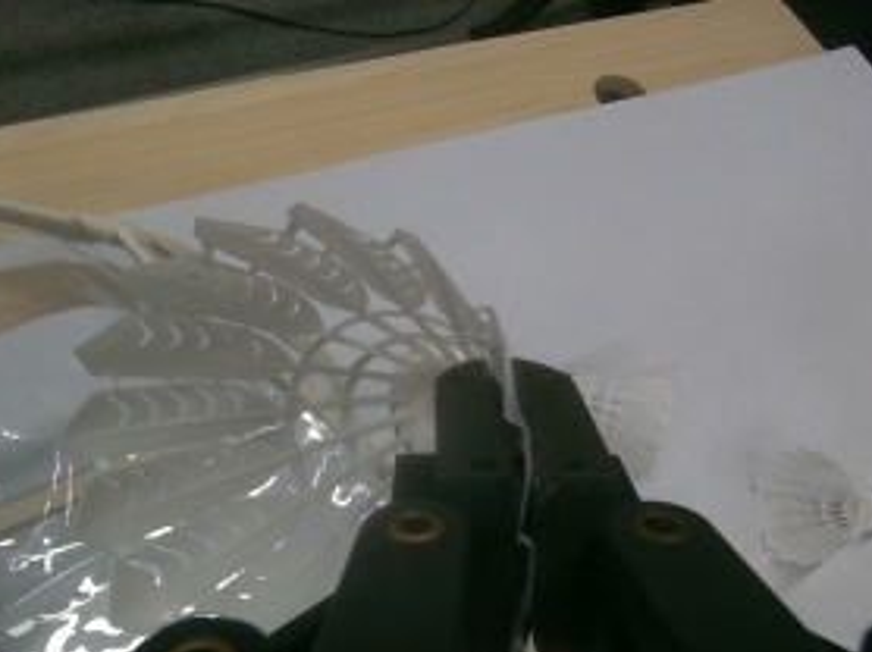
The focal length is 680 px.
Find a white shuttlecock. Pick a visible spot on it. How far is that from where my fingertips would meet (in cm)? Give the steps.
Where the fingertips would meet: at (491, 421), depth ~ 11.4 cm
White shuttlecock: at (823, 509), depth ~ 41.3 cm
Forward = object depth - fingertip depth = 41.3 - 11.4 = 29.9 cm
Right of the fingertips ~ 22.8 cm
Down from the fingertips ~ 7.4 cm
Distance = sqrt(forward**2 + right**2 + down**2) = sqrt(29.9**2 + 22.8**2 + 7.4**2) = 38.3 cm
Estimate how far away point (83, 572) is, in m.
0.315
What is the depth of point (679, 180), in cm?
50.2
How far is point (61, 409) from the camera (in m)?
0.344
